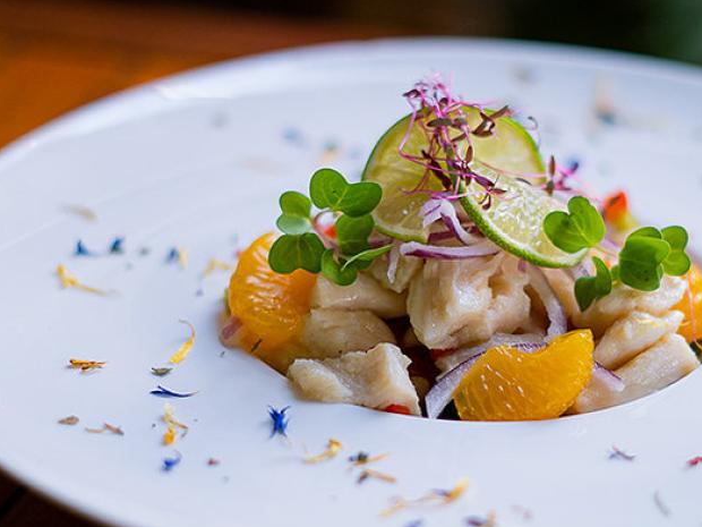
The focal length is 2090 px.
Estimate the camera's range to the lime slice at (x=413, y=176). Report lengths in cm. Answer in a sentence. It's about 54.8 cm away.
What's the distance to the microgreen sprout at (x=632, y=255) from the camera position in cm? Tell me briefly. Maybe 53.4 cm.
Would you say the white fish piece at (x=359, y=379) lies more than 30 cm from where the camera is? Yes.
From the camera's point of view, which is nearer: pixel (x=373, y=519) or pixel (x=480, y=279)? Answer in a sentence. Pretty sure it's pixel (x=373, y=519).
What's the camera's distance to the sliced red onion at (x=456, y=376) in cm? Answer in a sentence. The sliced red onion at (x=456, y=376) sits about 52.1 cm away.
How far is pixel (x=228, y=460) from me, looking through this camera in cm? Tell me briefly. 47.5 cm, roughly.
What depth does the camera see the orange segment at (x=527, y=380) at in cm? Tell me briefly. 50.7 cm or so.
